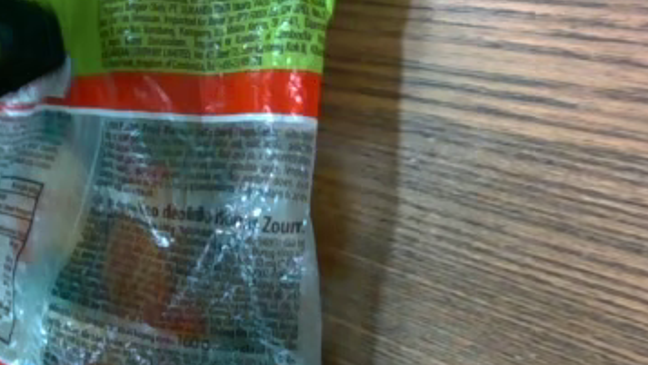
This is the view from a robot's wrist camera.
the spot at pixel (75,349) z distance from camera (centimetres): 13.6
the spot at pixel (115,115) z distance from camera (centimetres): 13.6
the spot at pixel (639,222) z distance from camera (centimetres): 10.6
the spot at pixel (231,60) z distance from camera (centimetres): 12.6
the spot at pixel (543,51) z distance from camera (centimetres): 11.3
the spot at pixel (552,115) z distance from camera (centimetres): 11.2
